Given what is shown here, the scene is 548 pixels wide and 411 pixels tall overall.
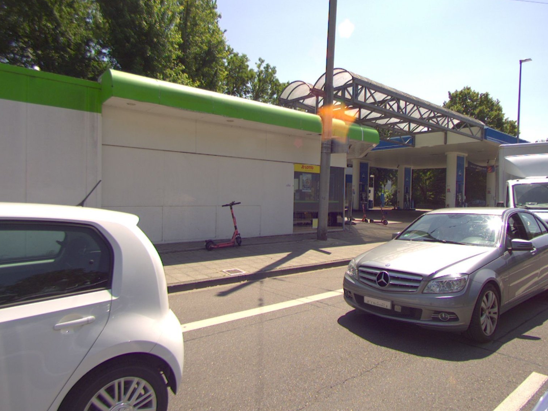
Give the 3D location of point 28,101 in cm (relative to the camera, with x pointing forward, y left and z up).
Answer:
(746, 505, 206)

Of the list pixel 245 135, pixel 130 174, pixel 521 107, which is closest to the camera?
pixel 130 174

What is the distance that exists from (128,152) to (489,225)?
7886mm

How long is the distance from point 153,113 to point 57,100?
2.16 meters

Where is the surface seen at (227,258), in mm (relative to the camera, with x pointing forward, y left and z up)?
(8392, 1090, -1186)

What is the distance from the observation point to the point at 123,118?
882cm

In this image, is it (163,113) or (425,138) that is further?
(425,138)

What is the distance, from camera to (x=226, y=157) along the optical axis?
10.7 meters

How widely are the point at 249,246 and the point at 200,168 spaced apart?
252cm

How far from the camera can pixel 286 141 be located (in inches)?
475

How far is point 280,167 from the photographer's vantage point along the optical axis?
12.0 metres

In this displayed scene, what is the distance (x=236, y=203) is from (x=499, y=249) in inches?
257

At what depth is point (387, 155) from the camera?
1185 inches

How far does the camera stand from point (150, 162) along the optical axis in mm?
9287

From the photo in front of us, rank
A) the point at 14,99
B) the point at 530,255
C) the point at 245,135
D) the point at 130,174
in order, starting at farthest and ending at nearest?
the point at 245,135 → the point at 130,174 → the point at 14,99 → the point at 530,255

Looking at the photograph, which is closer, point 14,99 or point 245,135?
point 14,99

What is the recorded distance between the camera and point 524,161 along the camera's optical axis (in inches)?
406

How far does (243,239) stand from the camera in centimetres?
1066

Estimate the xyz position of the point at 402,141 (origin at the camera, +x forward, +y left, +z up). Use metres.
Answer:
(22.97, -8.29, 3.99)

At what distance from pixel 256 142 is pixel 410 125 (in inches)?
471

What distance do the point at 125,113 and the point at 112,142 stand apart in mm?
777

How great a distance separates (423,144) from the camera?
23695 millimetres

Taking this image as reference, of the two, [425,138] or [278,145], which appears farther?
[425,138]
